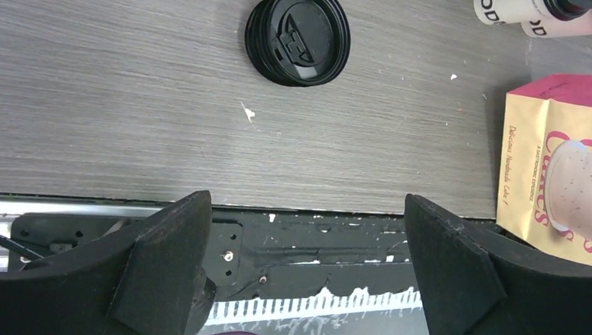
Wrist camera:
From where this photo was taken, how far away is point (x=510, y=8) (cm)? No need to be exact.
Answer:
41cm.
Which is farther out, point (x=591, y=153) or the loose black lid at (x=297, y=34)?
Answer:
Point (x=591, y=153).
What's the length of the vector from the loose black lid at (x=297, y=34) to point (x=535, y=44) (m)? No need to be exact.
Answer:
0.41m.
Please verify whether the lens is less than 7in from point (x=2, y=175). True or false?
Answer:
False.
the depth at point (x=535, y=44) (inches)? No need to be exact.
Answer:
20in.
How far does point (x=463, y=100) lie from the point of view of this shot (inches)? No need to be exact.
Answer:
19in.
